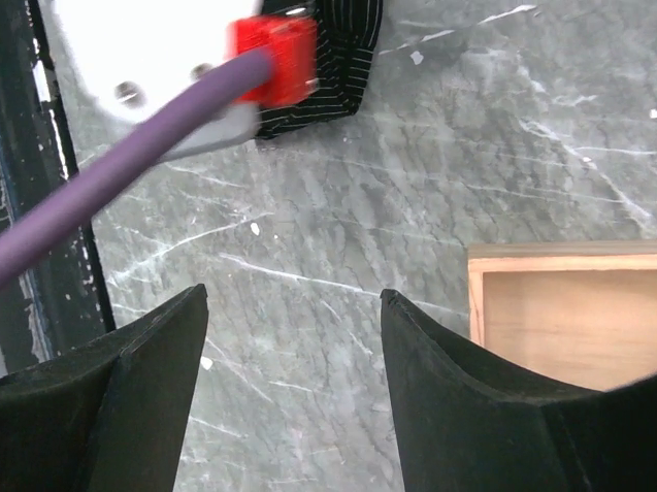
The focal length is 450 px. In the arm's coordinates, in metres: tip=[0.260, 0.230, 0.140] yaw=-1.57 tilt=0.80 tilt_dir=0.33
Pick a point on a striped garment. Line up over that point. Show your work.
Striped garment: at (347, 27)
Spot straight below the gripper: (370, 247)
Error right in the image ≈ -0.013 m
Error up in the image ≈ 0.127 m
Image right, in the arm's axes = (cos(yaw), sin(yaw)) = (cos(-1.57), sin(-1.57)) = (0.001, -1.000)
Image up, in the arm's axes = (-sin(yaw), cos(yaw)) = (1.000, 0.001)
Move = error right × image right + error up × image up = -0.013 × (0.001, -1.000) + 0.127 × (1.000, 0.001) = (0.127, 0.013) m
Target = tip + move = (0.260, 0.230) + (0.127, 0.013) = (0.387, 0.243) m
Length of the move = √(0.127² + 0.013²) = 0.128 m
Lined up already (within 0.02 m)? 0.128 ≥ 0.02, so no
